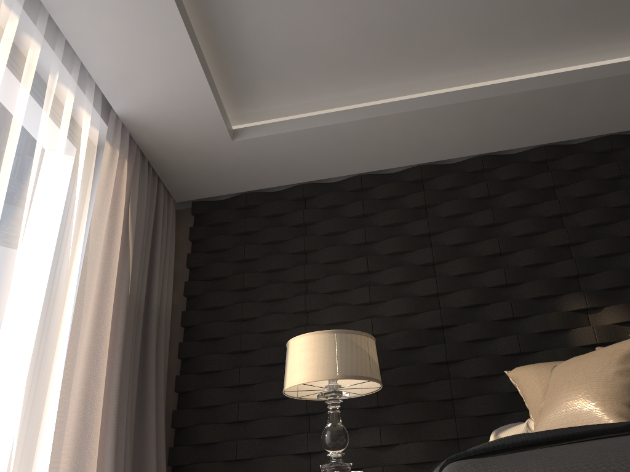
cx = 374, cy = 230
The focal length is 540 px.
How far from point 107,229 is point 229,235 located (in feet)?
3.00

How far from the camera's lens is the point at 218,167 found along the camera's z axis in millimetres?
3432

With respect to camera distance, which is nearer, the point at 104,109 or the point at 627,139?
the point at 104,109

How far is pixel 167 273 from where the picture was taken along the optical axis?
343 cm

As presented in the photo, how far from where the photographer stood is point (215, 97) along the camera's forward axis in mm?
2895

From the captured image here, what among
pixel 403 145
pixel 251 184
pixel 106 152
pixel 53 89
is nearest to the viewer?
pixel 53 89

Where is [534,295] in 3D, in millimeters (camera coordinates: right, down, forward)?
(901, 369, 3052)

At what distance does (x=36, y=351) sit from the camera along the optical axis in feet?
7.14

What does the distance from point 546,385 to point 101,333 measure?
6.63ft

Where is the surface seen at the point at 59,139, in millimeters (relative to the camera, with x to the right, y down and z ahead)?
(-1385, -402, 2380)

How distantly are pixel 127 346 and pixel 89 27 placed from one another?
154cm

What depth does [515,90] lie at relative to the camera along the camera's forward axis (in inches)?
119

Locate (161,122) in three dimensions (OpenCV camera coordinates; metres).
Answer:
(-1.19, -0.60, 3.01)

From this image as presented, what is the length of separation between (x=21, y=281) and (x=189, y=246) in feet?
5.28

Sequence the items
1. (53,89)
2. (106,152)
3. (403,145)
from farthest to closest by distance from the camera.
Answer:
(403,145) → (106,152) → (53,89)

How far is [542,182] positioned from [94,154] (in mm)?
2533

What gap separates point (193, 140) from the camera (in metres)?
3.17

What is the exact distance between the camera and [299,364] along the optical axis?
2412 mm

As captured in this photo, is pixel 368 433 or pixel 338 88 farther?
pixel 338 88

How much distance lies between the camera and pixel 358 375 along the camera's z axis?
2.38 m

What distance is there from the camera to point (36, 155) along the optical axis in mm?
2182

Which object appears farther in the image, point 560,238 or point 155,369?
point 560,238

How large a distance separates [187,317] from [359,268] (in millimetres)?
1115
